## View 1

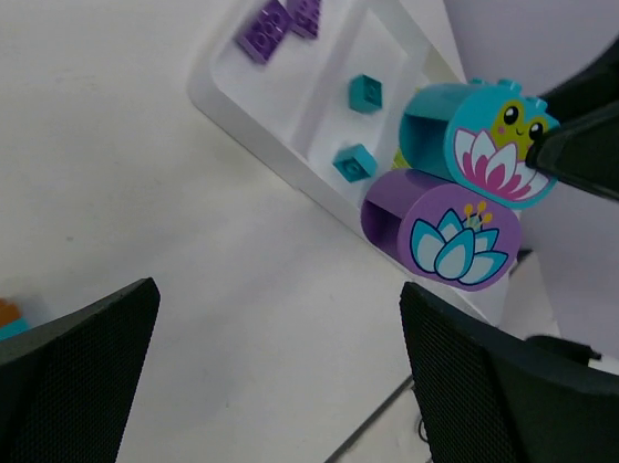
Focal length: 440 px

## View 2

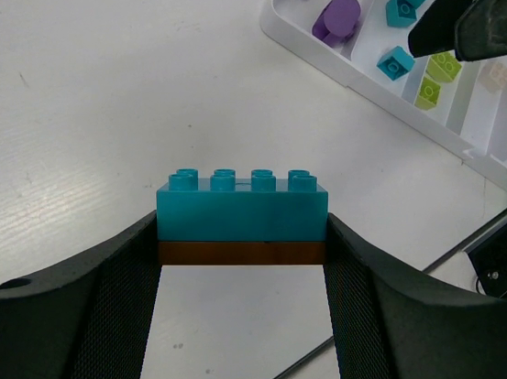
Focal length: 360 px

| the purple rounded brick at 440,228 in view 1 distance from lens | 163 mm |
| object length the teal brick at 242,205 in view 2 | 64 mm |
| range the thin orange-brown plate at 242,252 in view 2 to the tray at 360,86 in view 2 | 358 mm |
